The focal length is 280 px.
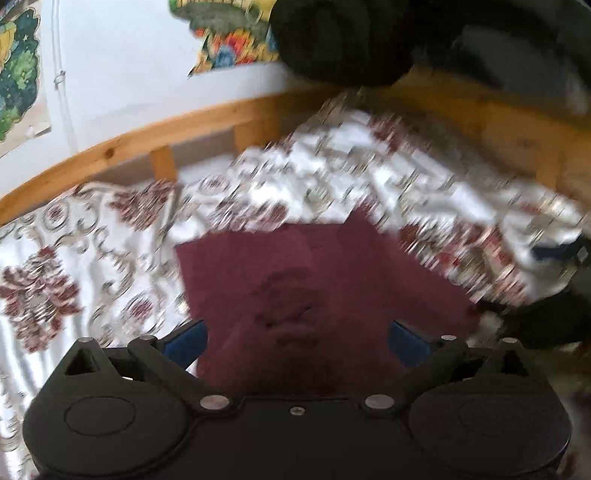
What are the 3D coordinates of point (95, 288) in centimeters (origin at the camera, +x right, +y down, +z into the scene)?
(-31.3, 7.2, 35.5)

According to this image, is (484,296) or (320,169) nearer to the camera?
(484,296)

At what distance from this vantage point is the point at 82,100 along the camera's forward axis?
44.8cm

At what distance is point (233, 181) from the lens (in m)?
0.531

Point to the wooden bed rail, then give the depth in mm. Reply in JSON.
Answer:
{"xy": [137, 141], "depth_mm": 503}

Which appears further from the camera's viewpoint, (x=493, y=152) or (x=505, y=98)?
(x=493, y=152)

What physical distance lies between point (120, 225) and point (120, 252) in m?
0.073

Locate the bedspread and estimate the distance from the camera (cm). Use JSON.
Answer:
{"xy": [69, 265], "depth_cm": 36.3}

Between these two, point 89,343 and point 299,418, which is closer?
point 299,418

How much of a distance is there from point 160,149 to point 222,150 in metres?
0.147

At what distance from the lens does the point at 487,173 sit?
410mm

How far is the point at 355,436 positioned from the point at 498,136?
0.579 metres

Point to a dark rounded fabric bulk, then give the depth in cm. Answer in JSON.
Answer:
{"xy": [340, 36], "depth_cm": 35.0}

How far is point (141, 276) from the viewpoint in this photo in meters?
0.372

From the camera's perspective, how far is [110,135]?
518mm

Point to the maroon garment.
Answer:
[317, 273]

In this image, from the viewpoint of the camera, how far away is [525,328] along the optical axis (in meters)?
0.162

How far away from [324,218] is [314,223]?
0.032 meters

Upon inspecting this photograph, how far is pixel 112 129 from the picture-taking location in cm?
51.5

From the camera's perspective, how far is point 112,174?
51.4cm

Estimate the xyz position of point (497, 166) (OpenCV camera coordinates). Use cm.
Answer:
(37.6, -14.3, 41.4)
